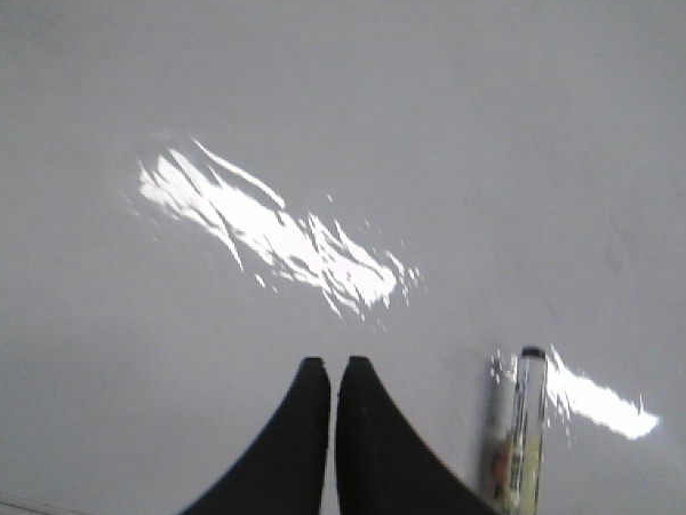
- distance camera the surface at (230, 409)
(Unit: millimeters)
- 235mm
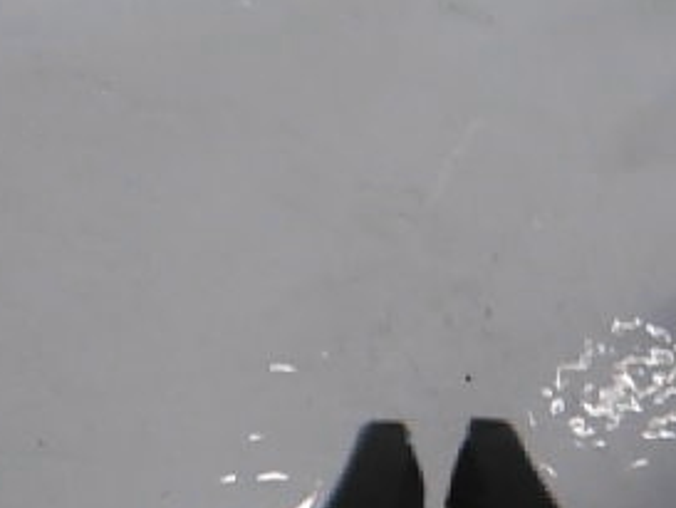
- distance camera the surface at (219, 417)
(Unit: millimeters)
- 264mm
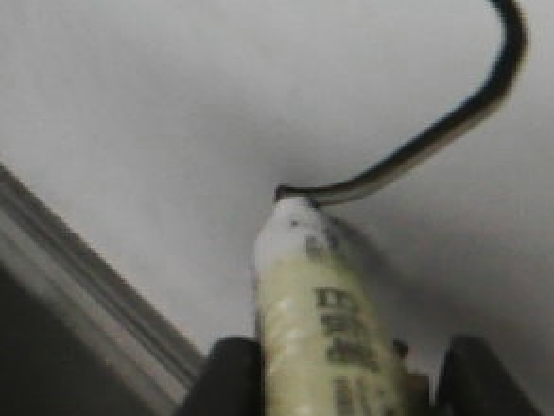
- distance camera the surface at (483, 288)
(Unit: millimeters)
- 157mm
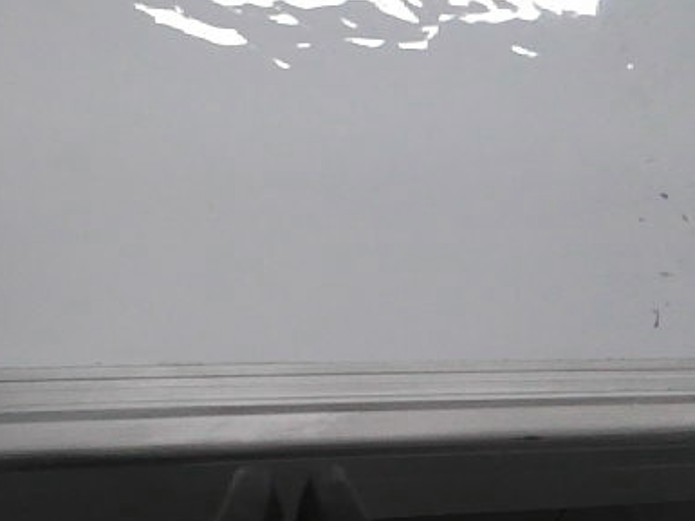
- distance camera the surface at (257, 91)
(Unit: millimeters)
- 201mm
